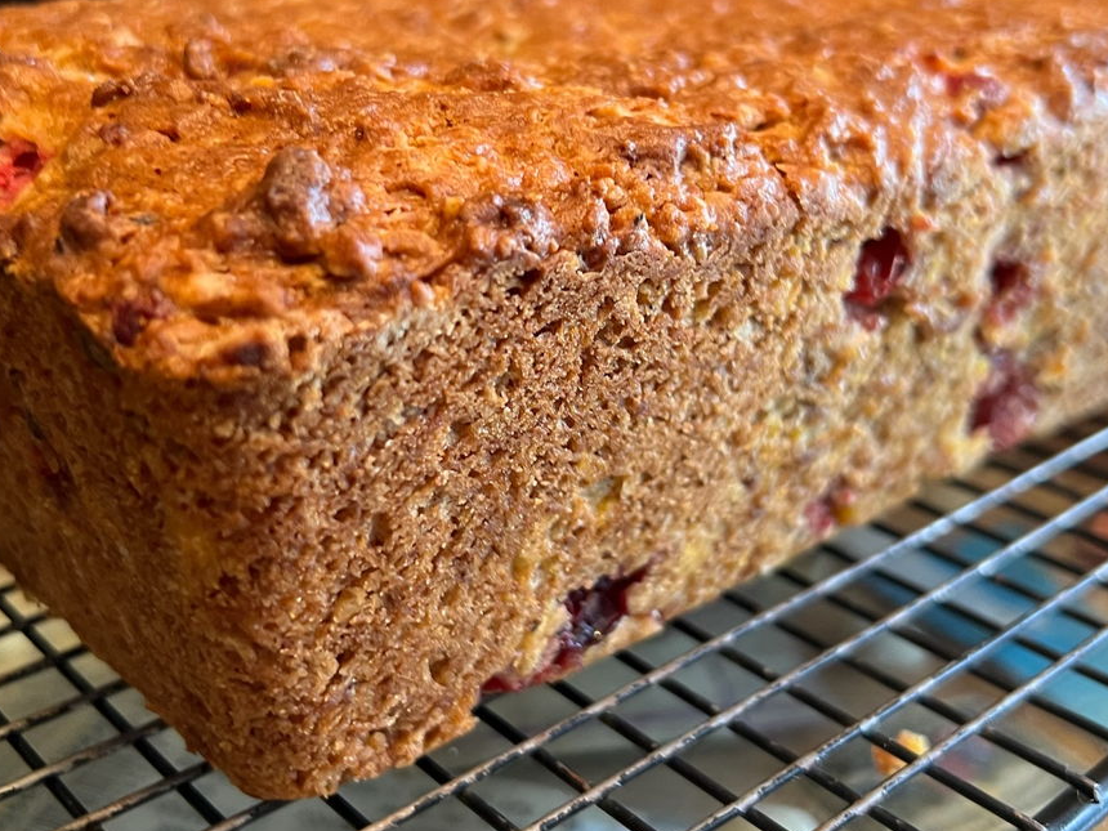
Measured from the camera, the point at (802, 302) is 16.2cm away.
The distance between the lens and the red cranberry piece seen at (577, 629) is 16.2cm.
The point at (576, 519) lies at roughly 15.3cm from the camera.
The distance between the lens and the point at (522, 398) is 14.2cm.
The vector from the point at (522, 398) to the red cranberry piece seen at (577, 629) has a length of 3.0cm.
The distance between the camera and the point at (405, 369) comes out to 13.2cm.
